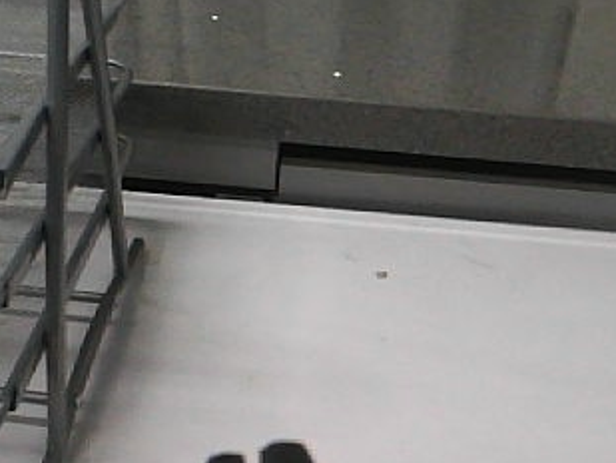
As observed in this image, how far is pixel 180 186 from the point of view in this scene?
776 mm

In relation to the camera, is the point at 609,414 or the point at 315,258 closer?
the point at 609,414

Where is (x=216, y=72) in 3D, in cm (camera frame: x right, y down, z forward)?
(-7.1, -12.2, 75.5)

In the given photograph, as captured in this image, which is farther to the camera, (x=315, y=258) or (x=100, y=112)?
(x=315, y=258)

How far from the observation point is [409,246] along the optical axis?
2.434 ft

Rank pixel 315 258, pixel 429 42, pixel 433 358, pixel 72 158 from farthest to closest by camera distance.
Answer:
pixel 429 42 > pixel 315 258 > pixel 433 358 > pixel 72 158

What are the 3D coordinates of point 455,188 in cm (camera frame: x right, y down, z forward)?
(11.4, -3.3, 76.4)

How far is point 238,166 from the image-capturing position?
0.761 metres

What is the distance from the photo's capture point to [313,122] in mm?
735

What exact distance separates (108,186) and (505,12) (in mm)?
465

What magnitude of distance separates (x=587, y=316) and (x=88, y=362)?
340mm

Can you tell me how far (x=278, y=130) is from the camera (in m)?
0.742

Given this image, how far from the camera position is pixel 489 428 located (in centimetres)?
57.3

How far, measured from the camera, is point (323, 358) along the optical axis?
0.619 meters

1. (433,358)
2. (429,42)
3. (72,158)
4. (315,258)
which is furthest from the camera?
(429,42)

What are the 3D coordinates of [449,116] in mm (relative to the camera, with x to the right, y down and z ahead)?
(103, -84, 724)

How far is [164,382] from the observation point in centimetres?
58.5

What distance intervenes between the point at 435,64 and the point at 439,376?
28.9 cm

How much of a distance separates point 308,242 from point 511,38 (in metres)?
0.275

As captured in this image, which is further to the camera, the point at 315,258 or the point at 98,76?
the point at 315,258

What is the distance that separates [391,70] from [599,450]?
34.6cm

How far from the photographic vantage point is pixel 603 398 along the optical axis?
23.90 inches

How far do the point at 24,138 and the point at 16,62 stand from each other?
18.3 cm
